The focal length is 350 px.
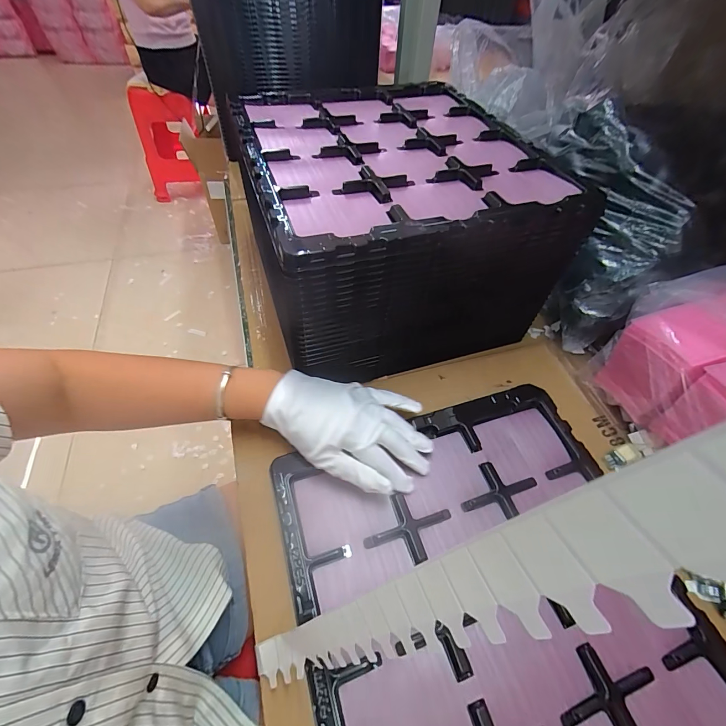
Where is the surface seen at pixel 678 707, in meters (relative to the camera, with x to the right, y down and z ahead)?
(0.249, 0.271, 0.273)

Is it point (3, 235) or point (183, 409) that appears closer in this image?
point (183, 409)

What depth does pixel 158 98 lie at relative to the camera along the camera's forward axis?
62.56 inches

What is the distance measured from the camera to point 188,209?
1848 mm

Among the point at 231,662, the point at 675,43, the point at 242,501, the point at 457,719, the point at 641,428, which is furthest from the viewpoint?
the point at 675,43

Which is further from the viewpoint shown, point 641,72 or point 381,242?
point 641,72

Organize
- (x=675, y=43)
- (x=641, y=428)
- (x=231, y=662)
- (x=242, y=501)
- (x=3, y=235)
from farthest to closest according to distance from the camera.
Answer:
(x=3, y=235) → (x=675, y=43) → (x=231, y=662) → (x=641, y=428) → (x=242, y=501)

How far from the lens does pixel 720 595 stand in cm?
31.3

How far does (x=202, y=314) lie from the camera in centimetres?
157.9

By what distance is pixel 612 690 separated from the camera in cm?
27.8

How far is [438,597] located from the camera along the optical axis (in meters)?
0.14

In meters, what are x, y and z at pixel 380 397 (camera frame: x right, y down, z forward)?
(0.020, 0.038, 0.382)

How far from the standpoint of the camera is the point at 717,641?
29.5 centimetres

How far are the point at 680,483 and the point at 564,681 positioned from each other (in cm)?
33.9

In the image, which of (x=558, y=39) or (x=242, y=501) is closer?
(x=242, y=501)

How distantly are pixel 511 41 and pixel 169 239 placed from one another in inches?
64.47

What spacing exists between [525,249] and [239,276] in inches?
16.42

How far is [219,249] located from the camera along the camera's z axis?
1.72m

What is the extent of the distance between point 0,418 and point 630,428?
1.948 ft

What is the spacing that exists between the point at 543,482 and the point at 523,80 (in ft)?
1.77

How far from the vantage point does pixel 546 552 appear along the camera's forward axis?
93mm

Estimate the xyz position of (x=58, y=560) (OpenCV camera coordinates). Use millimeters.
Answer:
(-208, 135, 237)

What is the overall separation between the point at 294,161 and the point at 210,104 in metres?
1.58
